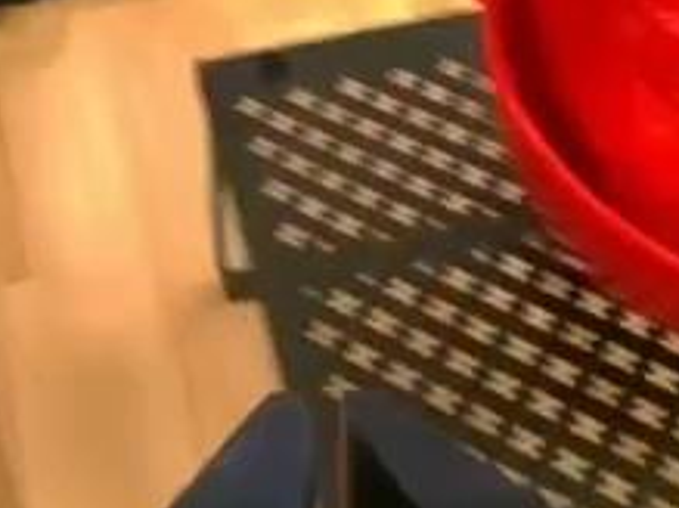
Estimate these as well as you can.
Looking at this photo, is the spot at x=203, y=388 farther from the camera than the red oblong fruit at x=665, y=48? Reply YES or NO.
YES.
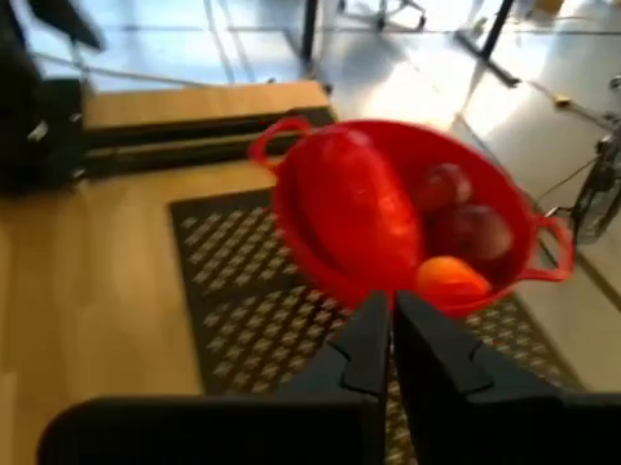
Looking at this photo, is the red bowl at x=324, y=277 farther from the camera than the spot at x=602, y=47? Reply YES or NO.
NO.
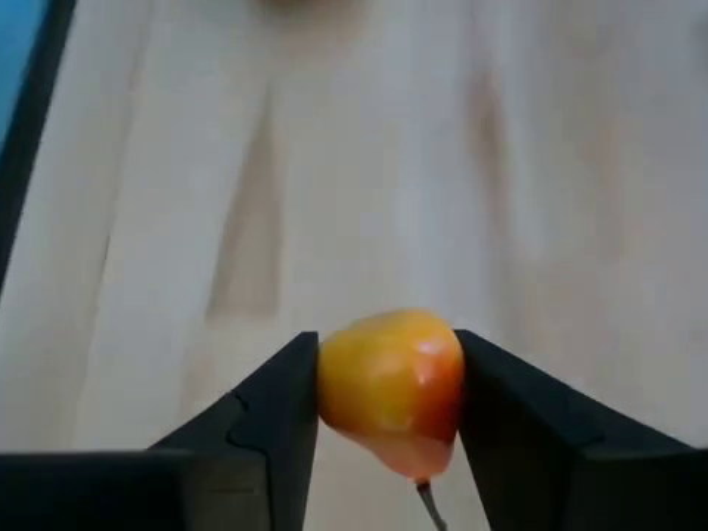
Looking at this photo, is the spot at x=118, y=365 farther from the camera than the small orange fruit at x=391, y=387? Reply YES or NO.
YES.
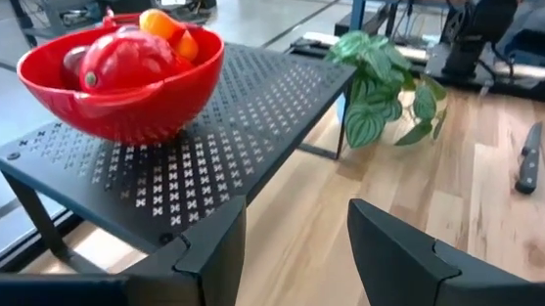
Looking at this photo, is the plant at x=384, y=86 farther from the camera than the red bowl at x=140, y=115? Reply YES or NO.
YES.
